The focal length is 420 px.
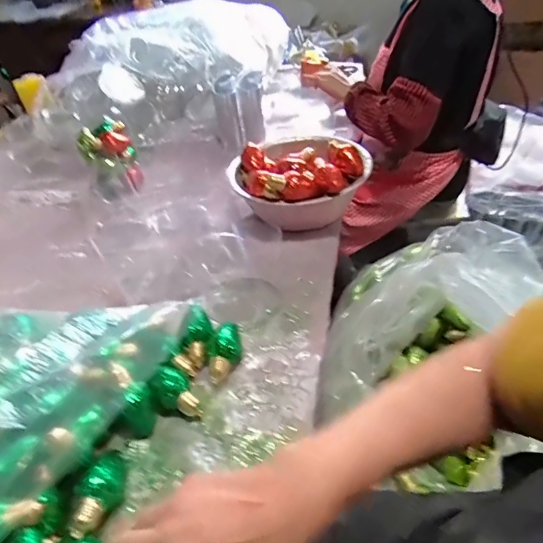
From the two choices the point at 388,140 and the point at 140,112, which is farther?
the point at 140,112

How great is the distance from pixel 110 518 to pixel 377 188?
877 mm

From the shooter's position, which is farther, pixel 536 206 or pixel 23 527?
pixel 536 206

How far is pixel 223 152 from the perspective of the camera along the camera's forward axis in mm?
1223

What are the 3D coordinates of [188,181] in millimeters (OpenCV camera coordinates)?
(-234, -254, 1195)

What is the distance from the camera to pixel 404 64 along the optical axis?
927mm

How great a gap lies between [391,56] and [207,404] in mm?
822

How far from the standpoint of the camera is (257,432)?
545mm

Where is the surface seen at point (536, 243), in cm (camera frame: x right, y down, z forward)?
(92.6, -9.6, 147.9)

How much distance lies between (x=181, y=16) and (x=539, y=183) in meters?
1.438

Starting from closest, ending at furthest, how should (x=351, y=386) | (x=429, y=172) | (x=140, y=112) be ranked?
(x=351, y=386), (x=429, y=172), (x=140, y=112)

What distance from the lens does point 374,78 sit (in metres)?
1.013

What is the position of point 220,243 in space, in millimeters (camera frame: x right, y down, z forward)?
(-103, -56, 855)

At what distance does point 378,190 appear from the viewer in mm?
1055

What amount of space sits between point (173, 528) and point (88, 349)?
372mm

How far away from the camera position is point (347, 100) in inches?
39.44

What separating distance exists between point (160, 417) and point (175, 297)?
0.234 metres

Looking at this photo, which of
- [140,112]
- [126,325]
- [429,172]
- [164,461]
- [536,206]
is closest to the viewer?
[164,461]

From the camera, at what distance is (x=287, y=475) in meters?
0.264

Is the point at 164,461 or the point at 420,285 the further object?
the point at 420,285

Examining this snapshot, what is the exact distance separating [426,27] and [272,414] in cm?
79.8

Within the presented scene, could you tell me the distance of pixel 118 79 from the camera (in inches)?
50.39

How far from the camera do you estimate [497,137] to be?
40.66 inches
